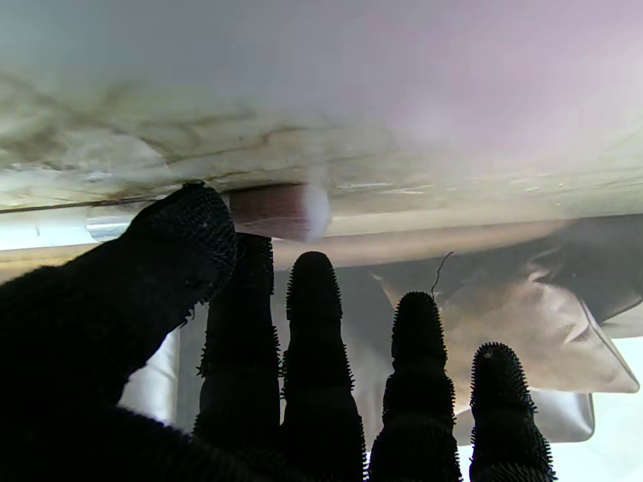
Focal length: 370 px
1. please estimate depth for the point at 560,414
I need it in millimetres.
338
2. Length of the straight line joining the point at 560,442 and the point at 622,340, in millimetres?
116
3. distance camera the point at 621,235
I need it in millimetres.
361
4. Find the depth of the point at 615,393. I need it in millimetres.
336
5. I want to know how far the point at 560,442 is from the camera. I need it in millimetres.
334
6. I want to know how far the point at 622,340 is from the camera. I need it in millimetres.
344
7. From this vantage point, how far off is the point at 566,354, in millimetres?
347
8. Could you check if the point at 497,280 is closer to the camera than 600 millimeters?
Yes
